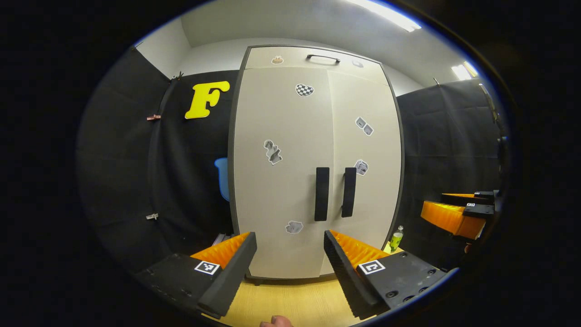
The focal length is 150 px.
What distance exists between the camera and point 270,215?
14.57 inches

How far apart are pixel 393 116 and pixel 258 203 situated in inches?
20.17

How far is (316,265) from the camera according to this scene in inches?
15.00

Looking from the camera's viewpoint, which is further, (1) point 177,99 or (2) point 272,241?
(1) point 177,99

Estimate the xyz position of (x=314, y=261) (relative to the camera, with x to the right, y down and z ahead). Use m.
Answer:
(0.083, 0.361, 0.379)

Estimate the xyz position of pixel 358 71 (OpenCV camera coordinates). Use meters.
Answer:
(0.239, -0.372, 0.358)

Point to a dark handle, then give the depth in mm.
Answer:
[322, 58], 355 mm

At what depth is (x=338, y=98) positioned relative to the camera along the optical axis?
36.0 cm

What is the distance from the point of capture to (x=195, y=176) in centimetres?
78.6

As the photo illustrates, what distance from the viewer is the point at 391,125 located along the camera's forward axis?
35.9cm

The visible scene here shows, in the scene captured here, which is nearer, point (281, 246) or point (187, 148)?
point (281, 246)

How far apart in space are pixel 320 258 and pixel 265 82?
0.642 m

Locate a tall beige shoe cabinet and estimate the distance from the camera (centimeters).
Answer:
(281, 191), 36.8 centimeters

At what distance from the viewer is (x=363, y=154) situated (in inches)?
14.30

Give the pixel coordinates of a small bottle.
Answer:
[396,239]

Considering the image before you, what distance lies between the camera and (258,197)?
1.209 ft

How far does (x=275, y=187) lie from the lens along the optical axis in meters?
0.367

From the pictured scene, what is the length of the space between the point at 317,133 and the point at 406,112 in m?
1.003

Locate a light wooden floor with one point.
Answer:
[291,302]

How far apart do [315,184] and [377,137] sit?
0.242m
